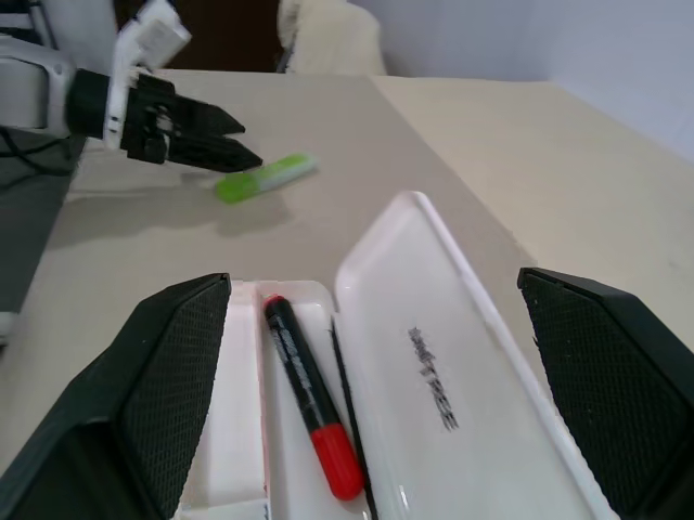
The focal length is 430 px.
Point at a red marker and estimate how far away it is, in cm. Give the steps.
Position in the image: (331, 443)
Edges: (298, 402), (327, 391)
Size in the image = √((327 − 298)² + (402 − 391)²) = 31 px
Real size ≈ 1.7 cm
Depth = focal length × real size / size in the image = 430 × 1.7 / 31 = 23.6 cm
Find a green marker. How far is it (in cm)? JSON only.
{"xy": [234, 189], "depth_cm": 39.2}
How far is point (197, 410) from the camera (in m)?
0.080
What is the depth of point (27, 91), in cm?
28.5
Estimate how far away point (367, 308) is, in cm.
26.4
